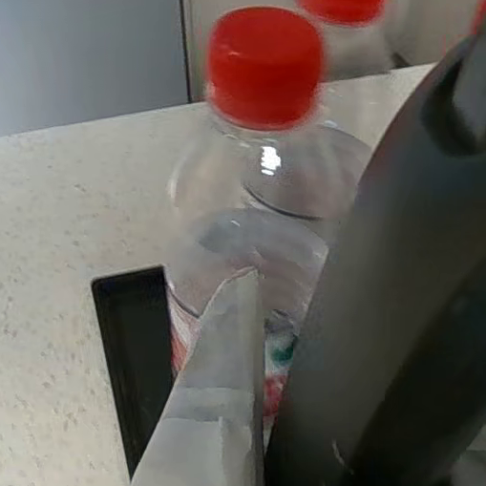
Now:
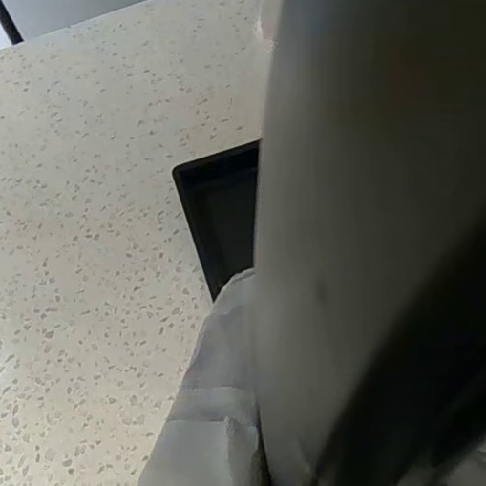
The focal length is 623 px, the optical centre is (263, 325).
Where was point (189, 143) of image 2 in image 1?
[109, 256]
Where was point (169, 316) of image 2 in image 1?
[74, 413]
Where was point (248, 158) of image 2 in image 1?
[159, 278]
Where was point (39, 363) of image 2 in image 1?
out of view
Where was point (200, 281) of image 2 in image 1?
[105, 382]
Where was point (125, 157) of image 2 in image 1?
[49, 262]
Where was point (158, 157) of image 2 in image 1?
[79, 265]
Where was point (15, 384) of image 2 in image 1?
out of view
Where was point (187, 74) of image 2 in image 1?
[114, 194]
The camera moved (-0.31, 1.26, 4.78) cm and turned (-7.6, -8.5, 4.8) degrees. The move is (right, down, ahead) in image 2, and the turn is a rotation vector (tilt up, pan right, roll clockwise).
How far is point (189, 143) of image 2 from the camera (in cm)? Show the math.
Match in image 1: (109, 256)
Lens distortion: small
Corrected for the turn = (109, 256) rotated by (7.6, 8.5, -4.8) degrees = (193, 183)
Shift in y = 183 - 143 = 40 px
Pixels from centre = 183 - 325 = -142 px
Depth = (focal length * move down - pixels from centre * move ahead) / shift = (623 * 1.26 - (-142) * 4.78) / 40 = (784.98 - (-678.76)) / 40 = 1463.74 / 40 = 36.6 cm
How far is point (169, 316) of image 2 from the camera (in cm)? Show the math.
Match in image 1: (74, 413)
Lens distortion: small
Corrected for the turn = (74, 413) rotated by (7.6, 8.5, -4.8) degrees = (177, 339)
Shift in y = 339 - 316 = 23 px
Pixels from centre = 339 - 325 = 14 px
Depth = (focal length * move down - pixels from centre * move ahead) / shift = (623 * 1.26 - 14 * 4.78) / 23 = (784.98 - 66.92) / 23 = 718.06 / 23 = 31.2 cm
